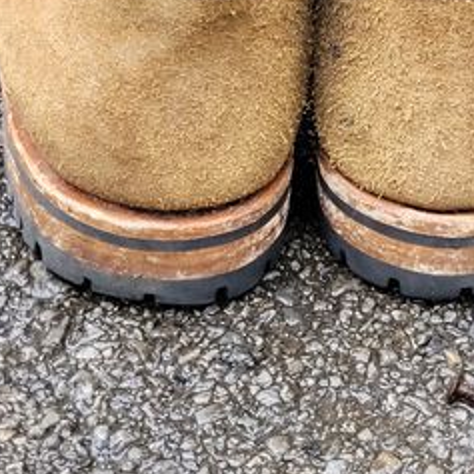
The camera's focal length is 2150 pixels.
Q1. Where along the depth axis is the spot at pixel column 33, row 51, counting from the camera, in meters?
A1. Around 0.590 m.

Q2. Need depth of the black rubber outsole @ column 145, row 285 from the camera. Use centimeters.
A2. Around 59.2 cm.

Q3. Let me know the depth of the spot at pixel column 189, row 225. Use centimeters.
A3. Around 58.2 cm.

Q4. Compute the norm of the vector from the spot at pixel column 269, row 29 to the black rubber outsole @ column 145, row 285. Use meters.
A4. Around 0.078 m.

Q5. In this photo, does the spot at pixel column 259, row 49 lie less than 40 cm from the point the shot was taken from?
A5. No.

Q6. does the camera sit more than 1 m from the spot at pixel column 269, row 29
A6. No.

